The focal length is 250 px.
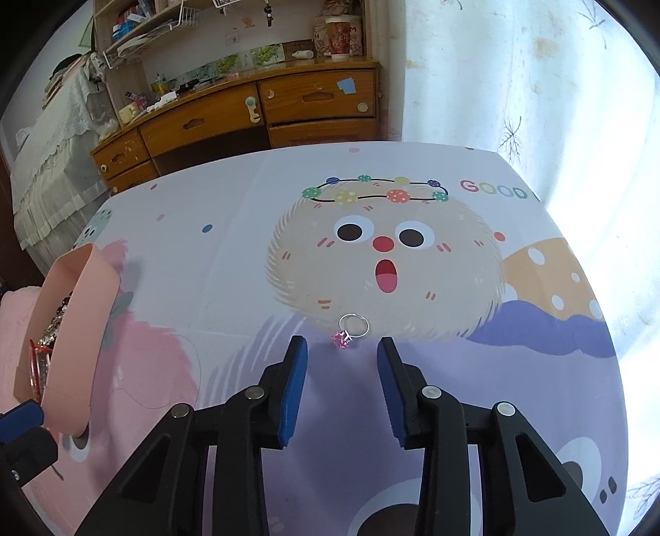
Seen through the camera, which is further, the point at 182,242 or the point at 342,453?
the point at 182,242

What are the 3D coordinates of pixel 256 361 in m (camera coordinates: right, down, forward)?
(-0.047, 0.044, 0.132)

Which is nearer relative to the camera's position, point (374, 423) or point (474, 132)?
point (374, 423)

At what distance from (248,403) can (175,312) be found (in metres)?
0.12

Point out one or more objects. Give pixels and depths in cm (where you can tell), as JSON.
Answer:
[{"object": "white flower-print curtain", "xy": [536, 82]}, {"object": "pink stone", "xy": [350, 330], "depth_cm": 14.0}]

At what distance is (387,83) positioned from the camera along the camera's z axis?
1.695 ft

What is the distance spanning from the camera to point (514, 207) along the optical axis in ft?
0.65

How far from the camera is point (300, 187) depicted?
0.23m

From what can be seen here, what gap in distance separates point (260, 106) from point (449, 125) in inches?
22.42

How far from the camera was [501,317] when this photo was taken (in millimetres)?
136

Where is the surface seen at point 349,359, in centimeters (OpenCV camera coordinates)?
(0.4, 4.1, 13.1)

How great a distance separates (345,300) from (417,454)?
0.316 ft

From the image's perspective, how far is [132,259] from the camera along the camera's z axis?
19.3cm

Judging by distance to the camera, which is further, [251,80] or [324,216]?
[251,80]

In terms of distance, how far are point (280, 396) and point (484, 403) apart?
0.10m

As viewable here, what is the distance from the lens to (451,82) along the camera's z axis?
277 millimetres

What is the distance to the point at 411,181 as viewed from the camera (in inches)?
8.75

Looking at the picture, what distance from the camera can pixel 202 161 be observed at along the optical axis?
2.443 feet
